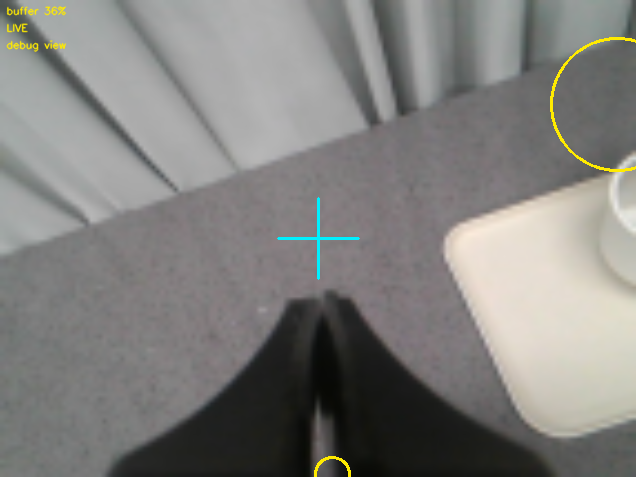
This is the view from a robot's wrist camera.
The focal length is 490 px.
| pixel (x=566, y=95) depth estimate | 599 mm |
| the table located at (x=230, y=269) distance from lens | 579 mm |
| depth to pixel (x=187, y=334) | 540 mm |
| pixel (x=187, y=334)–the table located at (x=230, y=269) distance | 87 mm |
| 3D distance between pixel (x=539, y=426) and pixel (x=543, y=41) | 494 mm |
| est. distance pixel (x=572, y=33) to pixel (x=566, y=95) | 96 mm |
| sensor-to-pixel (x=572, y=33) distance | 630 mm |
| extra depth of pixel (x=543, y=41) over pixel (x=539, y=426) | 264 mm |
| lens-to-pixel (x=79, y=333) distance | 584 mm |
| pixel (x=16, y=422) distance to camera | 532 mm |
